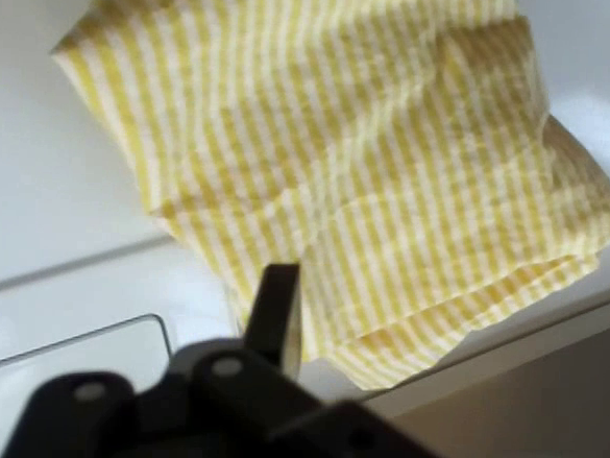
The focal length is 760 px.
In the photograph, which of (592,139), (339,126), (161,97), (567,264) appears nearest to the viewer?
(161,97)

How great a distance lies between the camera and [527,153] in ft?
1.066

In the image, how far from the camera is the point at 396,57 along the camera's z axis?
30.7 centimetres

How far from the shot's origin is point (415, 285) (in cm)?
34.1

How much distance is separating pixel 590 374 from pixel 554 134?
0.201 metres

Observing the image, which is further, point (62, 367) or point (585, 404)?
point (585, 404)

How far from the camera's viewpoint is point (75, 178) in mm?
339

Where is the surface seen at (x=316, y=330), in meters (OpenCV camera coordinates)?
(0.005, 0.044, 0.333)

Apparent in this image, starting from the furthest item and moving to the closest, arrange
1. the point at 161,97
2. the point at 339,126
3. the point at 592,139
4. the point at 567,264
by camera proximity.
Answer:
the point at 592,139, the point at 567,264, the point at 339,126, the point at 161,97

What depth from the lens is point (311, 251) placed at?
1.046 feet

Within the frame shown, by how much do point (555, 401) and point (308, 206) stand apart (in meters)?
0.245

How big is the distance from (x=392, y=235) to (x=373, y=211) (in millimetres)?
14

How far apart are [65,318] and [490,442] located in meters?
0.247

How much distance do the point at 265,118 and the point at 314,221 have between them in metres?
0.049

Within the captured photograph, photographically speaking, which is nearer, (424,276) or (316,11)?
(316,11)

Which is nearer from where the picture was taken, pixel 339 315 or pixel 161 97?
pixel 161 97

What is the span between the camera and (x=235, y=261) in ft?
0.993

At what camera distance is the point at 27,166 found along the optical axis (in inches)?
12.96

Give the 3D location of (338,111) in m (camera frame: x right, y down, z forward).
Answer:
(0.014, -0.047, 0.302)

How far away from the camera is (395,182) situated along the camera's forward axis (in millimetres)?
321

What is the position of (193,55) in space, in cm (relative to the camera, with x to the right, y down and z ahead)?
(-3.5, -5.6, 24.7)

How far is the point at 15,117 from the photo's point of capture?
0.319m

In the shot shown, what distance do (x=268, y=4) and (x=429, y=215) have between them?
0.120 meters
